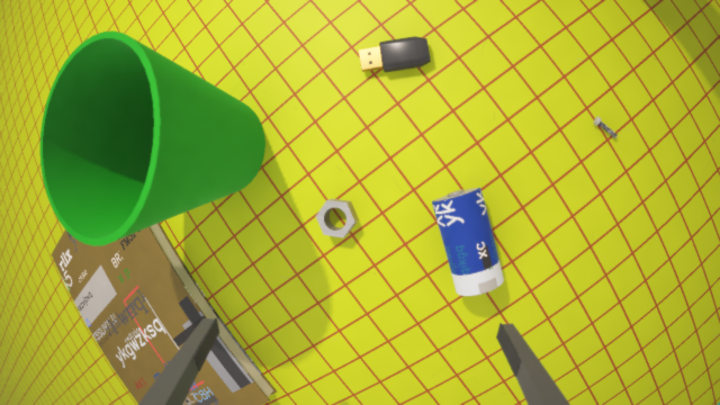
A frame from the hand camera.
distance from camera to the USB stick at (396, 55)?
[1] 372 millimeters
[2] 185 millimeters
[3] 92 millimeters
[2]
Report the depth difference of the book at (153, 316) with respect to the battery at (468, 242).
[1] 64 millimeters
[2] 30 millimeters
[1]
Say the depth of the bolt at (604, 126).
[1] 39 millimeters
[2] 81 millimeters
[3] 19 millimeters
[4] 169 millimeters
[4]
